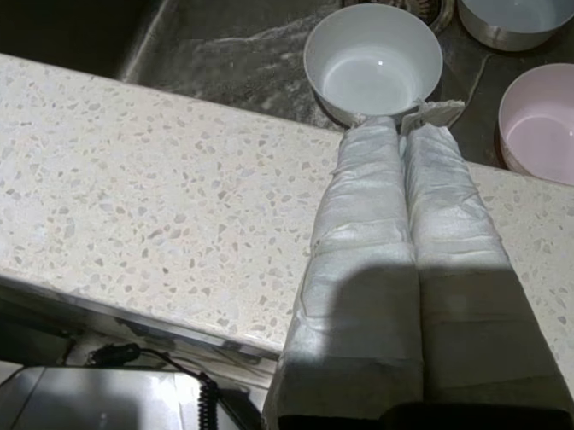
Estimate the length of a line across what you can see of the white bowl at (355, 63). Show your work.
Physical size ≈ 12.7 cm
Edge pixels: (306, 71), (441, 51)
Size in pixels = √((441 - 306)² + (71 - 51)²) = 136 px
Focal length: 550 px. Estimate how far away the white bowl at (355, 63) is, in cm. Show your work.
Distance from the camera = focal length × physical size / size in pixels = 550 × 12.7 / 136 = 51.4 cm
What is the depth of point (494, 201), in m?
0.228
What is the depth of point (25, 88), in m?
0.247
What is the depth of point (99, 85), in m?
0.247
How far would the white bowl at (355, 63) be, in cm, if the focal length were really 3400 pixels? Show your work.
Distance from the camera = focal length × physical size / size in pixels = 3400 × 12.7 / 136 = 317.5 cm
